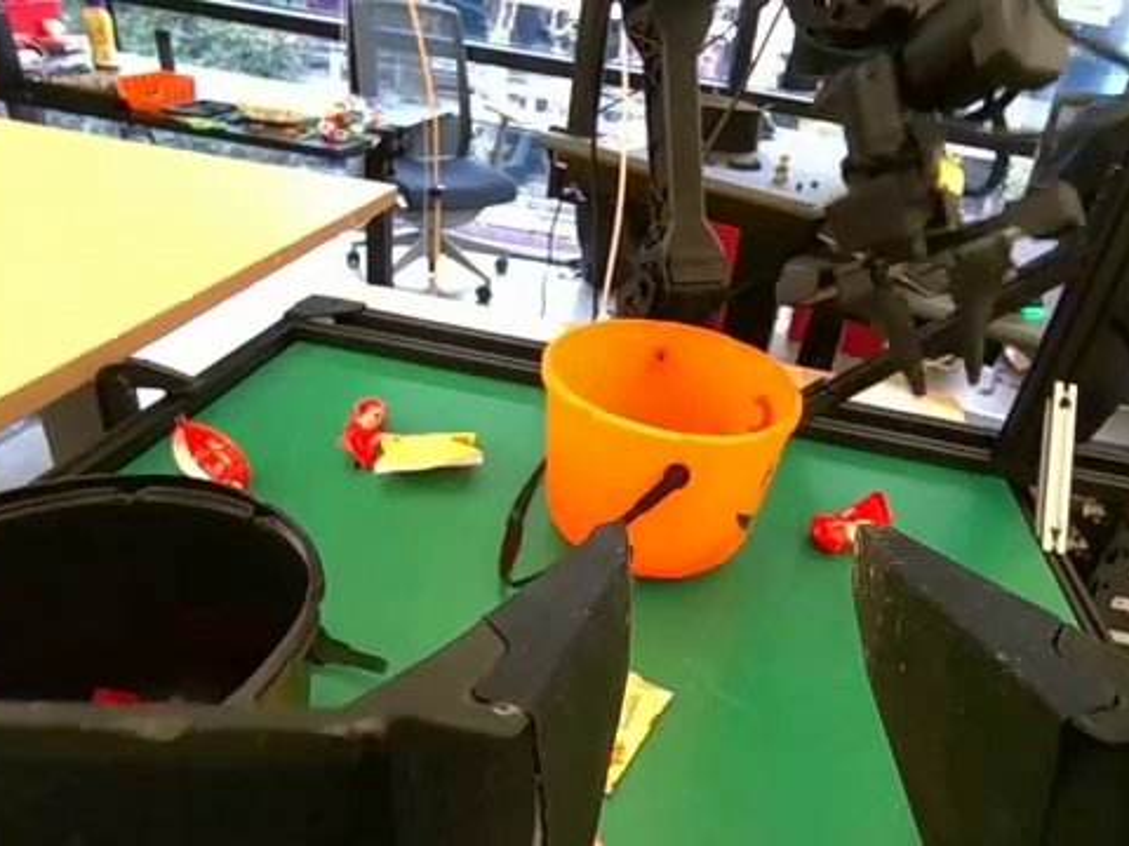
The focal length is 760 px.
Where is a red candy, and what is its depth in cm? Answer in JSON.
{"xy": [836, 527], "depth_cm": 59.0}
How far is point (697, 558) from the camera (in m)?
0.527
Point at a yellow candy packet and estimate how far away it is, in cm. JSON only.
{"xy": [412, 454], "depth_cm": 58.9}
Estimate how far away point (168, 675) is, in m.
0.379
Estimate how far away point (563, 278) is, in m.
3.323
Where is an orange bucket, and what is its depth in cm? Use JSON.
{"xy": [669, 395], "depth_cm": 61.8}
